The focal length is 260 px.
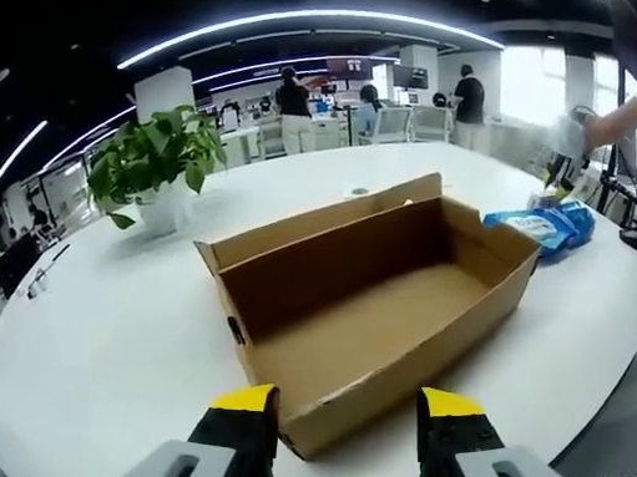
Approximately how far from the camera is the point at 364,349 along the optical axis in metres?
0.235

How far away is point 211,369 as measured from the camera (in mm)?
236

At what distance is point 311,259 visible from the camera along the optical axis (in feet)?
0.898

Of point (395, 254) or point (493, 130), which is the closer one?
point (395, 254)

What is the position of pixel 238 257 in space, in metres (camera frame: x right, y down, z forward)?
(-0.120, 0.026, 0.381)

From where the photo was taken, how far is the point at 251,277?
0.247 meters

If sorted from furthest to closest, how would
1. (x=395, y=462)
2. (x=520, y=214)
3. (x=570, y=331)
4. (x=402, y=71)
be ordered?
(x=402, y=71) > (x=520, y=214) > (x=570, y=331) > (x=395, y=462)

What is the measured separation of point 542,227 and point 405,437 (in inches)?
15.65

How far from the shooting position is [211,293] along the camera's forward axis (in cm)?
34.7

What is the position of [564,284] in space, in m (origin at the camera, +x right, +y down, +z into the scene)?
(0.353, 0.056, 0.251)

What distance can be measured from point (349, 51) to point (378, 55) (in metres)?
0.655

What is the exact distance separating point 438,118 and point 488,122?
990mm

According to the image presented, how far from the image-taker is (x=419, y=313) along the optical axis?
265mm

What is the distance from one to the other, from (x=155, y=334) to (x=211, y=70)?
6449 millimetres

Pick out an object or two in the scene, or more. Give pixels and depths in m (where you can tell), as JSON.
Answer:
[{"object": "white round table", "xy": [100, 344]}, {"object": "potted plant", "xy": [156, 162], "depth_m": 0.447}, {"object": "brown shoe box", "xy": [368, 288], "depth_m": 0.312}]

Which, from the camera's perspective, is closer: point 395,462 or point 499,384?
point 395,462

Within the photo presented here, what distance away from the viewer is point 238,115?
4.933 metres

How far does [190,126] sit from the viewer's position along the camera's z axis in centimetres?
51.3
